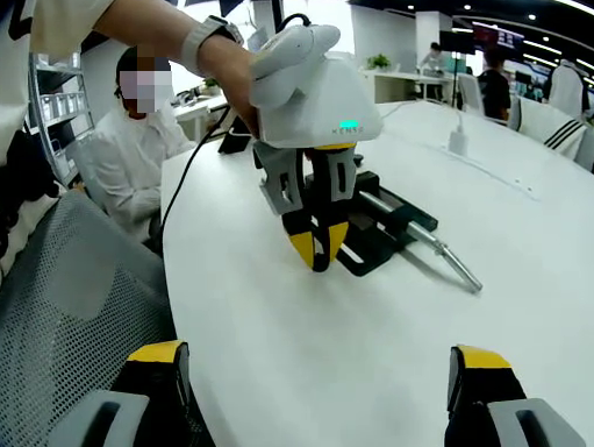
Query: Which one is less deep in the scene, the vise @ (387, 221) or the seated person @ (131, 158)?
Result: The vise
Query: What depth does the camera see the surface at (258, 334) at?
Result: Approx. 19.6 centimeters
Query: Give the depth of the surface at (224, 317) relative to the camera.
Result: Approx. 21.4 centimeters
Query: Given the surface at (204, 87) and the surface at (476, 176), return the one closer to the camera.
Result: The surface at (476, 176)
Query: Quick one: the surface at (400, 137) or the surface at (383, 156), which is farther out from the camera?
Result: The surface at (400, 137)
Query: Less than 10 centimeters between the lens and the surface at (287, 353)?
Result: Nope
